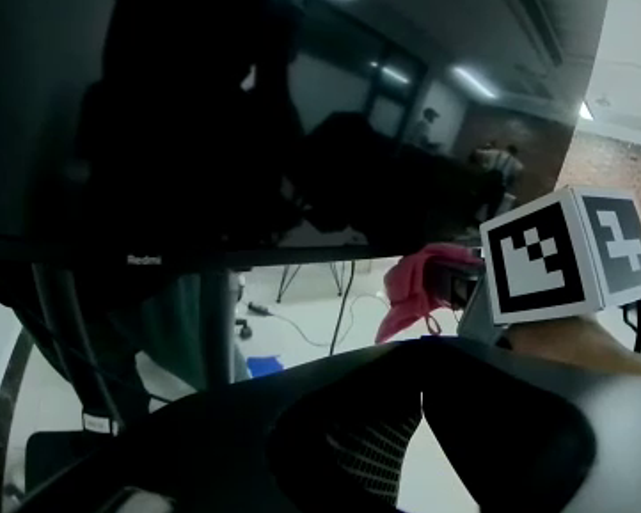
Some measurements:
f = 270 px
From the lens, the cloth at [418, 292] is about 26 centimetres away.
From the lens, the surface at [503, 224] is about 13 centimetres away.
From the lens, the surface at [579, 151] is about 262 centimetres away.
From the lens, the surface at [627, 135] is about 187 centimetres away.
